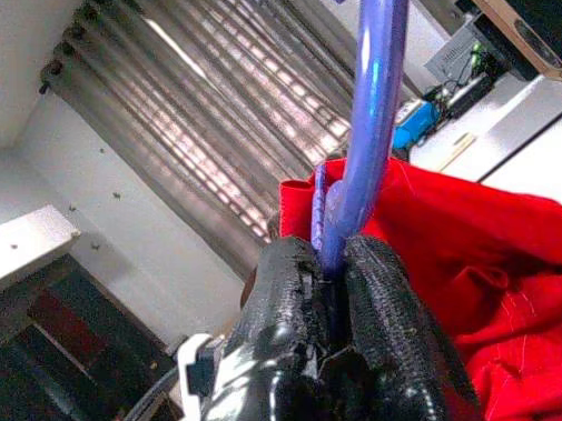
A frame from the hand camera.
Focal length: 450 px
In camera coordinates, the spot at (385, 358) has a depth of 0.061 m.
The camera is separated from the spot at (532, 319) by 0.266 m.
Of the spot at (556, 93) and the spot at (528, 88), the camera is farther from the spot at (528, 88).
The z-distance from the camera to the spot at (539, 242) is 0.263 m.
